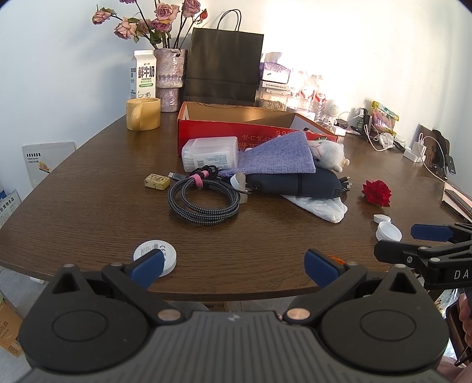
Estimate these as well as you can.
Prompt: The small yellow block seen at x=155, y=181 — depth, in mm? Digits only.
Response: 291

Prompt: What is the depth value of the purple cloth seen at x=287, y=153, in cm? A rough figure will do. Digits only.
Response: 33

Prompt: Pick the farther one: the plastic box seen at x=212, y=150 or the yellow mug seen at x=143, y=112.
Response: yellow mug

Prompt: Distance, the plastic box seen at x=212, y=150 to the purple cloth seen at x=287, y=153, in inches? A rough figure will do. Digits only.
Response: 5

